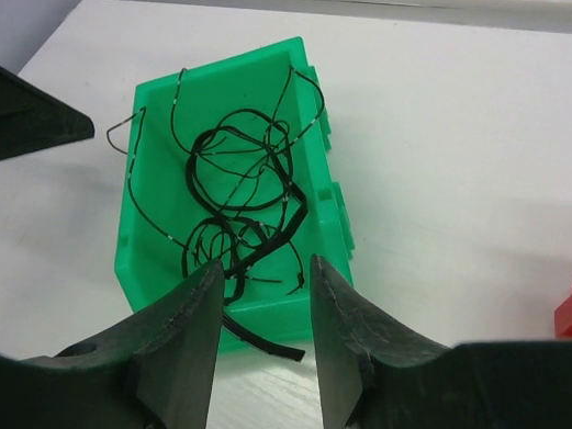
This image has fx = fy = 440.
Question: The spot at pixel column 523, row 328 from the spot at pixel column 227, row 155, distance, in inches?
Answer: 9.1

Question: The spot at pixel column 277, row 166 from the spot at pixel column 211, row 277, distance, in inches?
Answer: 7.6

Question: The spot at pixel column 419, row 151 from the spot at pixel column 171, row 318, distance, in inches?
Answer: 9.9

Question: What's the camera depth reading for the spot at pixel column 211, row 277, in inches?
Answer: 4.8

